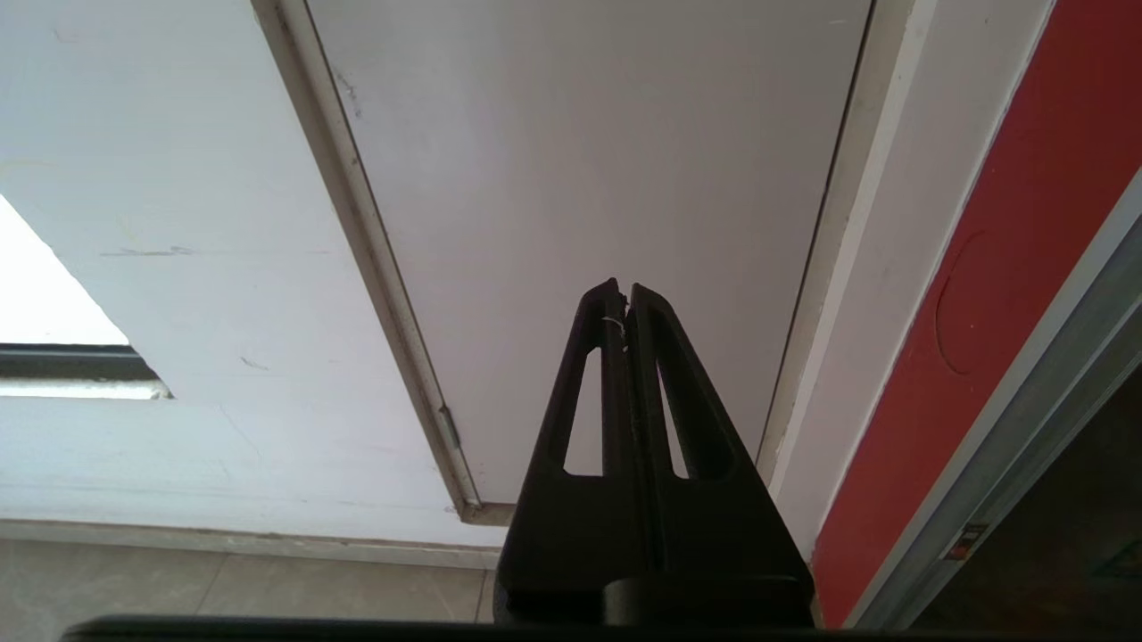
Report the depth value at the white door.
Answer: 62.1 centimeters
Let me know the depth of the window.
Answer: 98.5 centimeters
